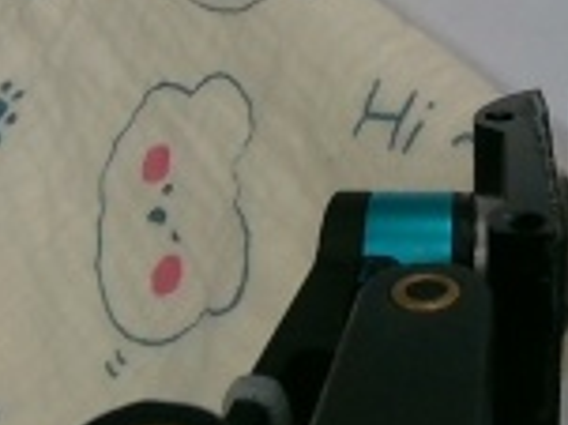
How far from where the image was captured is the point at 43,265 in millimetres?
197

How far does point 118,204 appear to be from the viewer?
195 mm

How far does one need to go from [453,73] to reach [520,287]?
0.071 meters

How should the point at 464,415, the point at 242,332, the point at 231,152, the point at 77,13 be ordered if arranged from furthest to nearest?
1. the point at 77,13
2. the point at 231,152
3. the point at 242,332
4. the point at 464,415

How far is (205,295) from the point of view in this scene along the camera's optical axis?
0.173 m

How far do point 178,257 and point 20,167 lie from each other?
57 mm

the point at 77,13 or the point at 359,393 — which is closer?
the point at 359,393

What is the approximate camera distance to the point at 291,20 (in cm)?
17.2

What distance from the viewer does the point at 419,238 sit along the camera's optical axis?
0.080 m

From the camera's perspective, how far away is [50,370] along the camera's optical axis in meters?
0.184

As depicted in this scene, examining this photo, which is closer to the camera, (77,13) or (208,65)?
(208,65)

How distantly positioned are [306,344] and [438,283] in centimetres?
1.3

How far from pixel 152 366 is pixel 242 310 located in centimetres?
2.2

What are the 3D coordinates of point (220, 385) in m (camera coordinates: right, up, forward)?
(-0.010, -0.031, 0.157)

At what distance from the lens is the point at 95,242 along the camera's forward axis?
7.61 inches

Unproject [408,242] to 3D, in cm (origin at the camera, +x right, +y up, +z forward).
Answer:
(1.2, -0.3, 8.0)

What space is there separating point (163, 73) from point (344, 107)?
0.063m

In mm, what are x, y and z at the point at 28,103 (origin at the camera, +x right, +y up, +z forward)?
(-63, 28, 224)

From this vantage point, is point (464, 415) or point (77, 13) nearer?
point (464, 415)

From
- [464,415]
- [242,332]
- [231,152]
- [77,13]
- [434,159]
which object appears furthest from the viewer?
[77,13]

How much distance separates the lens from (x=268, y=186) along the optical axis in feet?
0.571

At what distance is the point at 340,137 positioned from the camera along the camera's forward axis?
0.157 meters

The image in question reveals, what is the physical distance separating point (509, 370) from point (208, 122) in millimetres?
124
